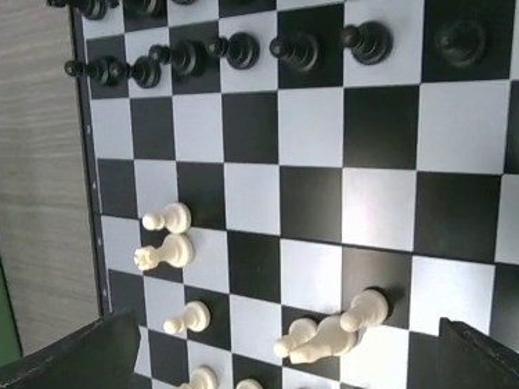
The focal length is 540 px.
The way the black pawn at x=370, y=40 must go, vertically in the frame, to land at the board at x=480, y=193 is down.
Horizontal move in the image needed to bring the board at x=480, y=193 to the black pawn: left.
